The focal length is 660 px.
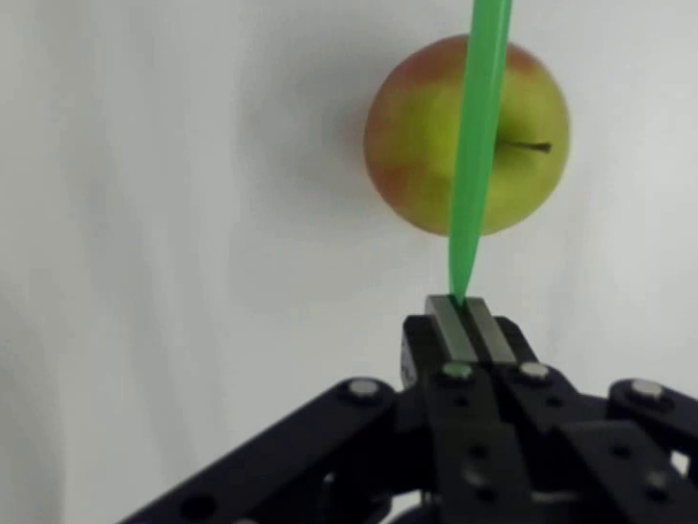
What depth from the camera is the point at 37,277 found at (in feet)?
0.800

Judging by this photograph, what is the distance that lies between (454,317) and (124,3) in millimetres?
169

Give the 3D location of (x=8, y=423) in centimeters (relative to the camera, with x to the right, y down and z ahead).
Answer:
(-13.1, 6.2, 25.0)

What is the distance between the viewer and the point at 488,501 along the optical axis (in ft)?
0.279

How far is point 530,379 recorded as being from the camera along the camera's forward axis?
0.127m

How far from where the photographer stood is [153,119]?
0.244 m

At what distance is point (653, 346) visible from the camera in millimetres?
317

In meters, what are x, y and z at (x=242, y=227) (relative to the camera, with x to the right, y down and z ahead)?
(-0.042, -0.013, 0.259)

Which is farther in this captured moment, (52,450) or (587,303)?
(587,303)

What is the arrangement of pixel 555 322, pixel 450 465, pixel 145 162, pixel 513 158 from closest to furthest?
pixel 450 465, pixel 513 158, pixel 145 162, pixel 555 322

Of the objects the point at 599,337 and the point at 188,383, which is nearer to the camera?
the point at 188,383

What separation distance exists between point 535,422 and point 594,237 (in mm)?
204

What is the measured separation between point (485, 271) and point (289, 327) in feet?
0.291

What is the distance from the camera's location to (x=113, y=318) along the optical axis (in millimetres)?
253

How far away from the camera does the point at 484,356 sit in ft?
0.455

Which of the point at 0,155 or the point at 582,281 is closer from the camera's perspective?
the point at 0,155

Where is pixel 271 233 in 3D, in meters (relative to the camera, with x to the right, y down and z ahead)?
(-0.031, -0.011, 0.262)

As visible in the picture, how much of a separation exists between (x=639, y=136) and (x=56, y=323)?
257 mm

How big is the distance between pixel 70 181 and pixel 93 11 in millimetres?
62

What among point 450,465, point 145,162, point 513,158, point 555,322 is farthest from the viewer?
point 555,322

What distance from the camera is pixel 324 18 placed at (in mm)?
253

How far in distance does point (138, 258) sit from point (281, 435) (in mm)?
164

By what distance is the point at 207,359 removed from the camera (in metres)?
0.264
